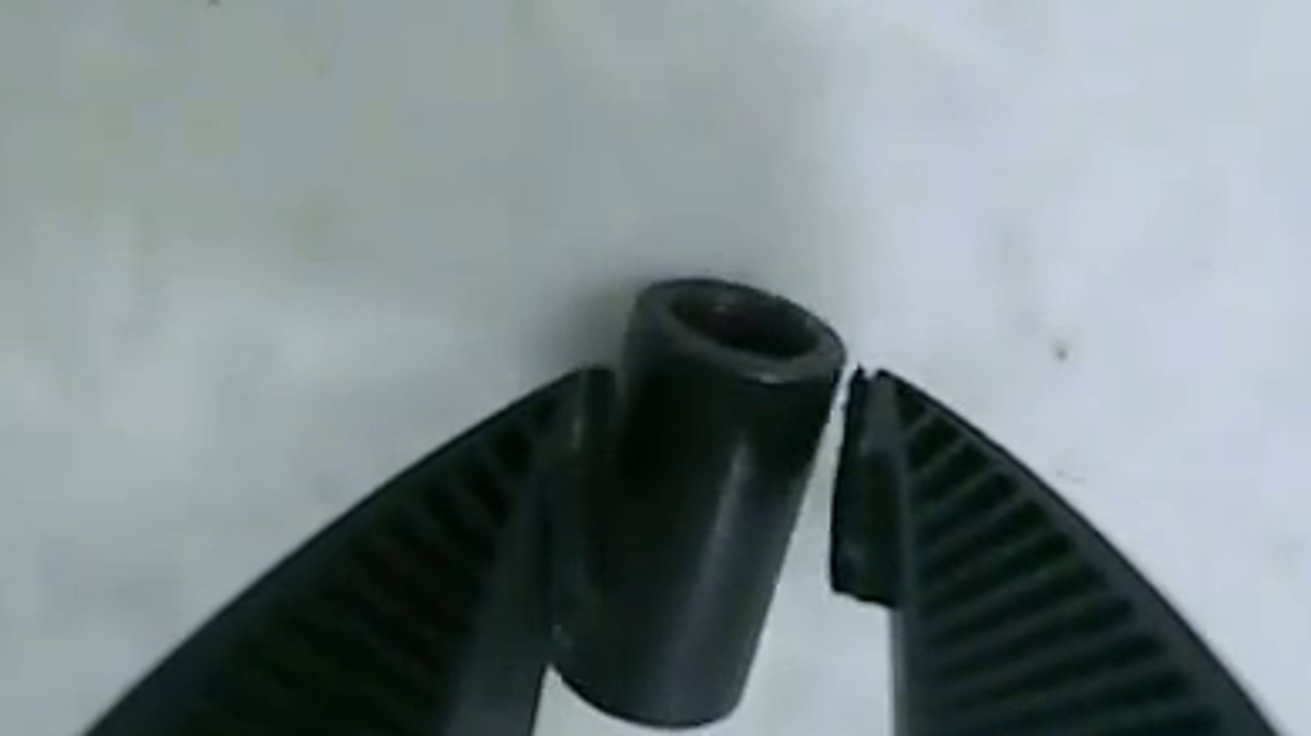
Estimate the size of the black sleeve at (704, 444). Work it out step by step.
Actual size ≈ 3.7 cm
Endpoints: (614, 713), (757, 289)
Apparent size = √((757 − 614)² + (713 − 289)²) = 447 px
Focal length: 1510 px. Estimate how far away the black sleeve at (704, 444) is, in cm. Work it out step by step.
Distance = focal length × actual size / apparent size = 1510 × 3.7 / 447 = 12.5 cm
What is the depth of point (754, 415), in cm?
11.8
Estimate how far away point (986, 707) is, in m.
0.089
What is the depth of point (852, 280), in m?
0.137
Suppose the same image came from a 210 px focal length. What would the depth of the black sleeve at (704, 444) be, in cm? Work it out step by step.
Distance = focal length × actual size / apparent size = 210 × 3.7 / 447 = 1.7 cm
